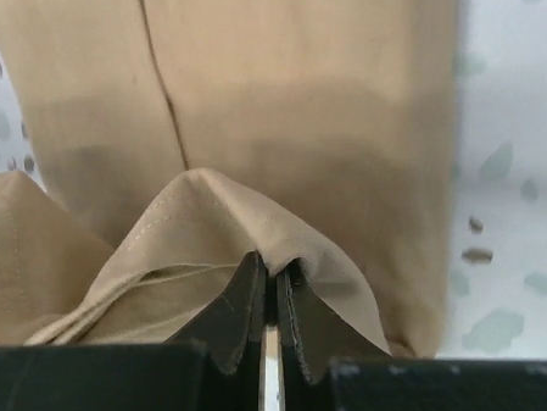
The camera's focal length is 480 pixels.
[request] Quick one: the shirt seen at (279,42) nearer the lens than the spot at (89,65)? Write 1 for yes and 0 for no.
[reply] 1
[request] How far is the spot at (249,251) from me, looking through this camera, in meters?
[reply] 0.16 meters
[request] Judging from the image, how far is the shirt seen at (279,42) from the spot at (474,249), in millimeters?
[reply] 102 millimeters
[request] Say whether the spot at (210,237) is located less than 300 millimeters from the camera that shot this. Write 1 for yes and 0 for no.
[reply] 1
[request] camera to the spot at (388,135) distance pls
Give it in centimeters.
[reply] 17 centimeters
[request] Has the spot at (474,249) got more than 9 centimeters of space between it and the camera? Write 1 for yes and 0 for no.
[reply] 1
